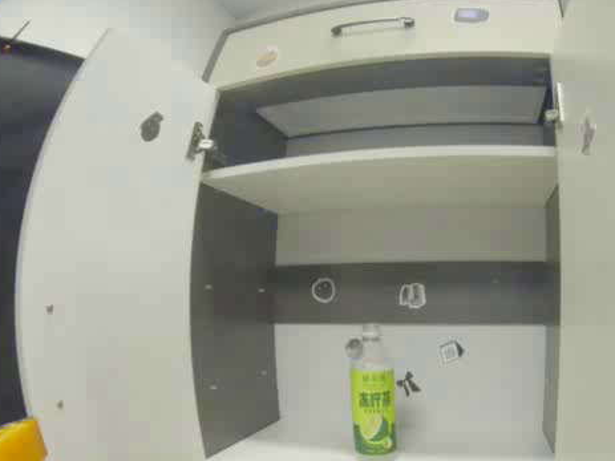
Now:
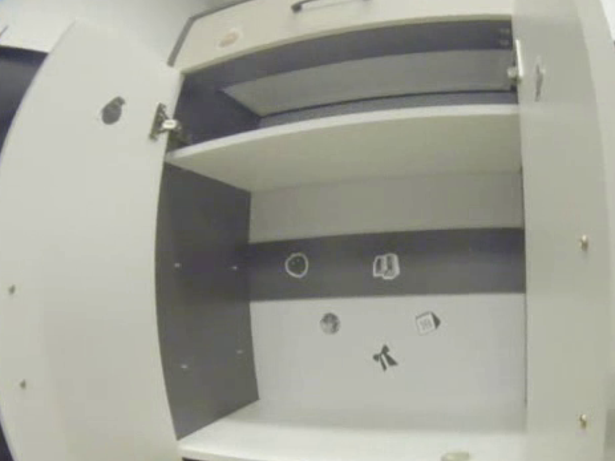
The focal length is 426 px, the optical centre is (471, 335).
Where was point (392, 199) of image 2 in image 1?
[421, 230]
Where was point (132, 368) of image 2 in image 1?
[164, 389]
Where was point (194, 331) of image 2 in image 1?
[223, 352]
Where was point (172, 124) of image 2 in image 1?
[208, 143]
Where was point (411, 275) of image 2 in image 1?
[436, 305]
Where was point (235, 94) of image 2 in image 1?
[268, 115]
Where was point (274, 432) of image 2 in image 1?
[299, 454]
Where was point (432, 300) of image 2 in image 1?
[456, 330]
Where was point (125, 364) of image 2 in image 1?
[158, 385]
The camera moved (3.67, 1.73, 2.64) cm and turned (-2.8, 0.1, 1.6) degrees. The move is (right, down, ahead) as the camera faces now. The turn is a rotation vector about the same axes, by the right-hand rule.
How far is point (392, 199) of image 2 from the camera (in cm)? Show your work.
Same point in image 1: (421, 230)
Lens distortion: too large to triangulate
Estimated depth ≈ 63.4 cm
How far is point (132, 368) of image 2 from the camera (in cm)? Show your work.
Same point in image 1: (164, 389)
Lens distortion: too large to triangulate
Estimated depth ≈ 38.0 cm
